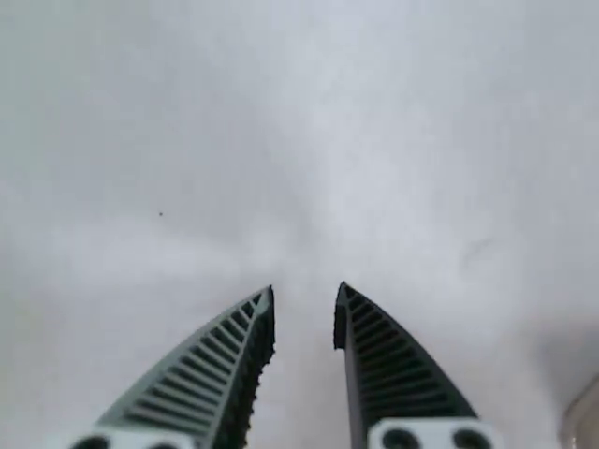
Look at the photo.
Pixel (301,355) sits 15 centimeters from the camera.
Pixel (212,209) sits 14 centimeters from the camera.
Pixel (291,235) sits 14 centimeters from the camera.
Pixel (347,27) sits 13 centimeters from the camera.
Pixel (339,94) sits 13 centimeters from the camera.
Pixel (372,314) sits 11 centimeters from the camera.
